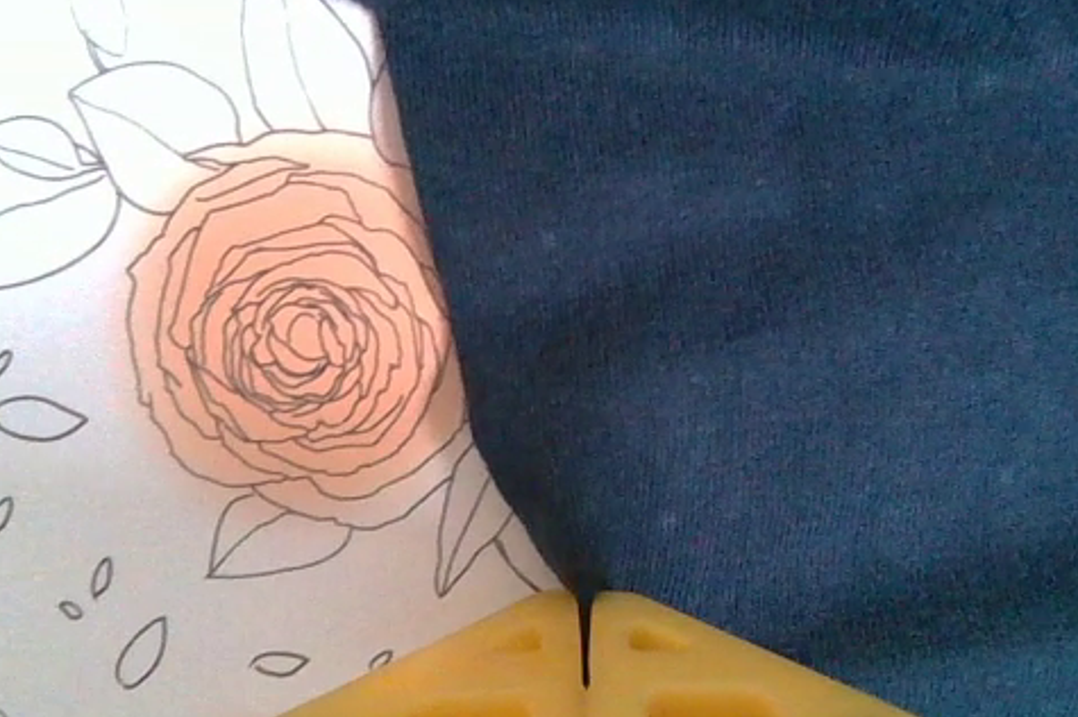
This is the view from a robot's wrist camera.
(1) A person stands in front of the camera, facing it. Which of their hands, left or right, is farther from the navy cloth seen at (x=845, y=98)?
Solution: right
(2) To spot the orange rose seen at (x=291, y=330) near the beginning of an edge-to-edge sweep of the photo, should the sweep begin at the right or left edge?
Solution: left
